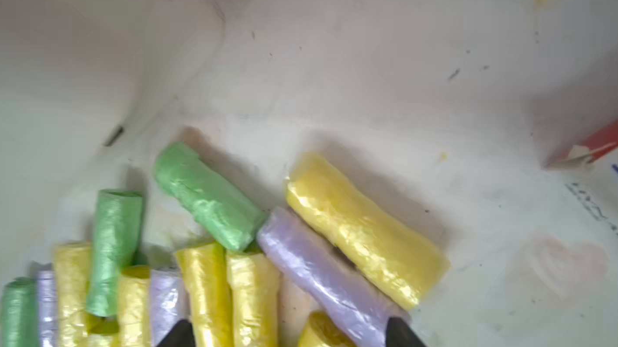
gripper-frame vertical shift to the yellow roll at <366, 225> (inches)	down 1.0
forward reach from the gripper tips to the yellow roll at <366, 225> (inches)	3.4
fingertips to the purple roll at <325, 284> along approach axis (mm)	75
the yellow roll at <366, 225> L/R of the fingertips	right
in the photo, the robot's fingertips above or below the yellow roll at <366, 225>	below
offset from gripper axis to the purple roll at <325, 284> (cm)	right 2.3; down 6.3
